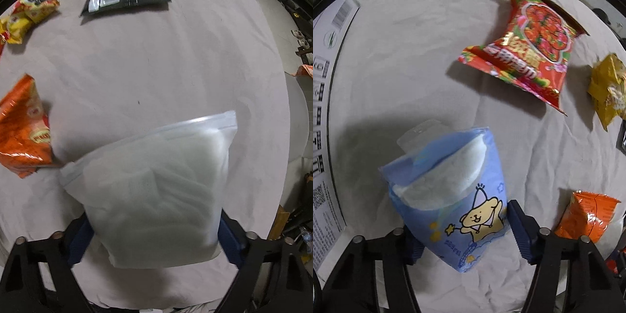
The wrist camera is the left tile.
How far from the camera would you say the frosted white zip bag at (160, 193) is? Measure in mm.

approximately 79 millimetres

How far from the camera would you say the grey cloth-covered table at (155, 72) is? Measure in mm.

approximately 85 millimetres

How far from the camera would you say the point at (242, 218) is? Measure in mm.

approximately 111 millimetres

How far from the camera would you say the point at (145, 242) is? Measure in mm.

approximately 81 millimetres

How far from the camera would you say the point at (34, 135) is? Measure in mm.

approximately 82 millimetres

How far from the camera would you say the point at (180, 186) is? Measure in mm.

approximately 77 millimetres

